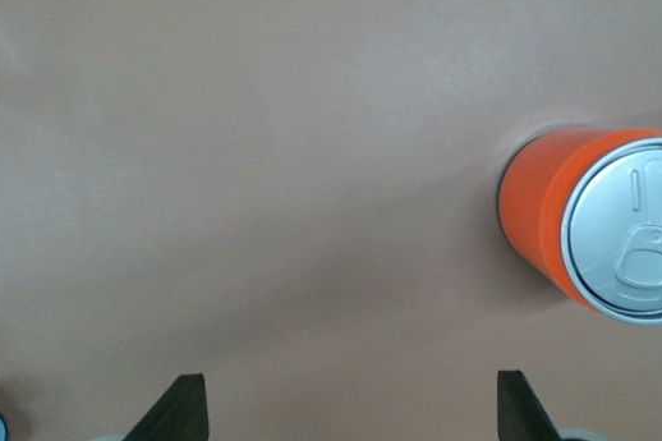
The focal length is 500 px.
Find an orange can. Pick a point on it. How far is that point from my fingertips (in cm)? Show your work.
Where the fingertips would meet: at (352, 378), depth ≈ 16.4 cm
Orange can: at (633, 216), depth ≈ 43.0 cm
Forward = object depth − fingertip depth = 43.0 − 16.4 = 26.6 cm
Right of the fingertips ≈ 22.7 cm
Down from the fingertips ≈ -4.4 cm
Total distance = √(forward² + right² + down²) = √(26.6² + 22.7² + (-4.4)²) = 35.2 cm
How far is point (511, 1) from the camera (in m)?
0.59
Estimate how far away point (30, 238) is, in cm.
64.0
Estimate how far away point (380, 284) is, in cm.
64.9
